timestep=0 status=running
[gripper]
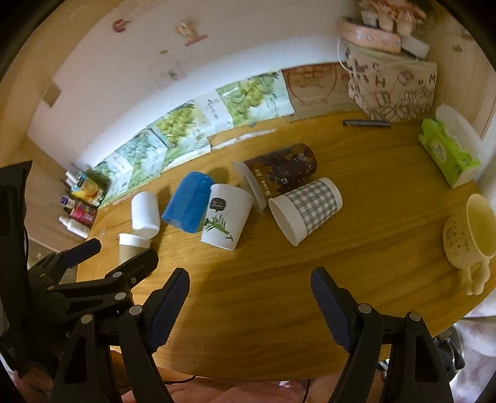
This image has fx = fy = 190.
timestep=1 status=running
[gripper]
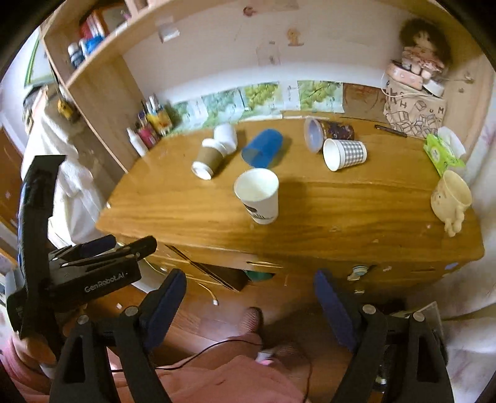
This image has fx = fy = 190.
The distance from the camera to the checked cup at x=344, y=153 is 34cm.
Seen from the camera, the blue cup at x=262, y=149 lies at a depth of 40cm.
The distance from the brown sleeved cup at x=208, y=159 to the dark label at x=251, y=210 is 20cm.
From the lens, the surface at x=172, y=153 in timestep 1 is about 60cm away.
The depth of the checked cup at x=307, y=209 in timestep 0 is 22cm.
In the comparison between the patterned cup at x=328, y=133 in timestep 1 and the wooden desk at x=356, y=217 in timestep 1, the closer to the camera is the wooden desk.
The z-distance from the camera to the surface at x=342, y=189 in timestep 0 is 28cm.
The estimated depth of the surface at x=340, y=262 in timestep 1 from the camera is 30cm.
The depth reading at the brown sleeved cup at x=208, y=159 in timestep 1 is 43cm.
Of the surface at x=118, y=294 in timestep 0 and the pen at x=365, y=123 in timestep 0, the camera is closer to the surface at x=118, y=294 in timestep 0.
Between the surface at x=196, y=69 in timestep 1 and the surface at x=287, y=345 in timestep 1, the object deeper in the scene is the surface at x=287, y=345 in timestep 1.
